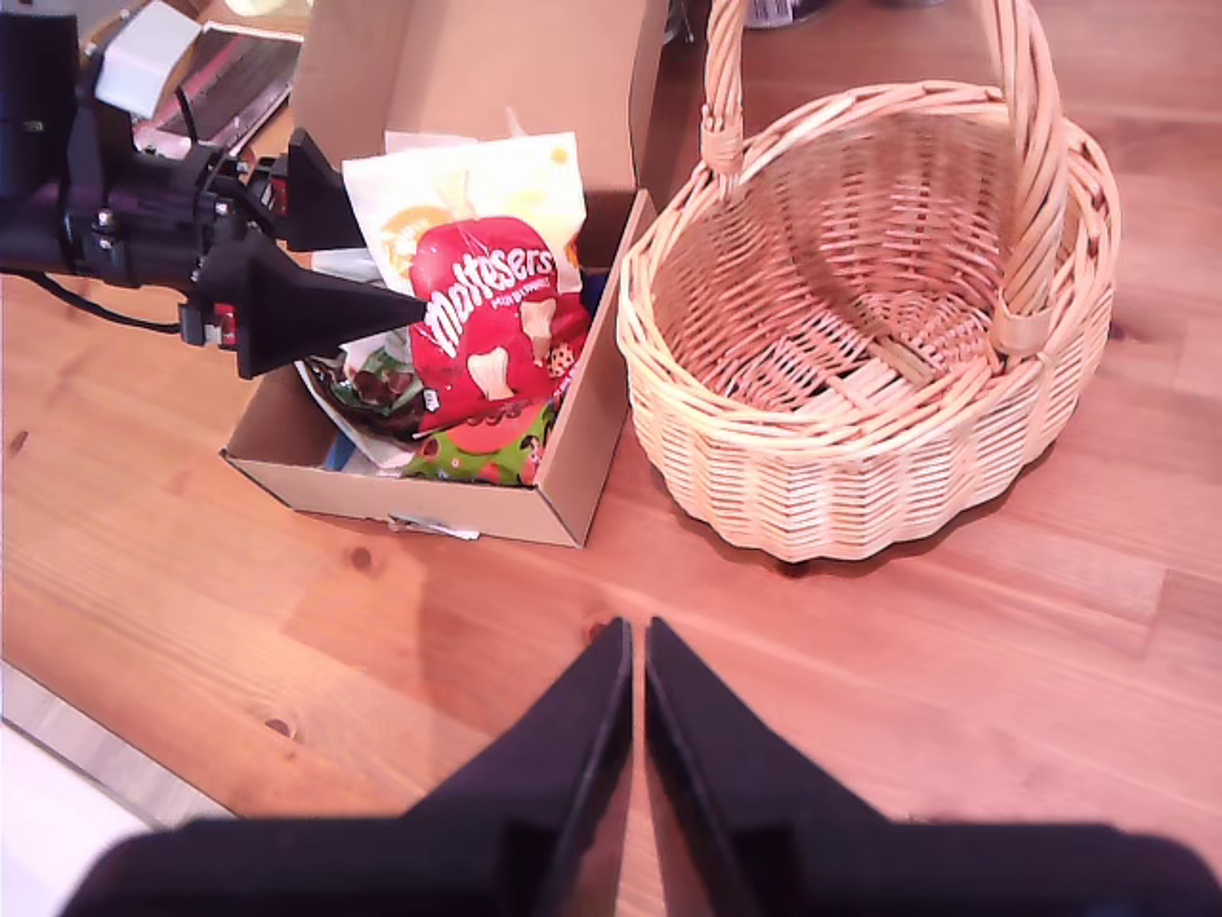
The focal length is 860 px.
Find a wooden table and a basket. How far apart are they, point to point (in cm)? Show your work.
Wooden table: at (1070, 633), depth ~ 37.6 cm
Basket: at (860, 440), depth ~ 31.3 cm
Difference in the image plane ~ 13.5 cm
Depth difference = 37.6 - 31.3 = 6.3 cm
Total distance = sqrt(difference in the image plane**2 + depth difference**2) = sqrt(13.5**2 + 6.3**2) = 14.9 cm
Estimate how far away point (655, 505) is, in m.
0.466
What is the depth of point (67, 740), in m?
0.494
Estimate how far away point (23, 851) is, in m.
0.458
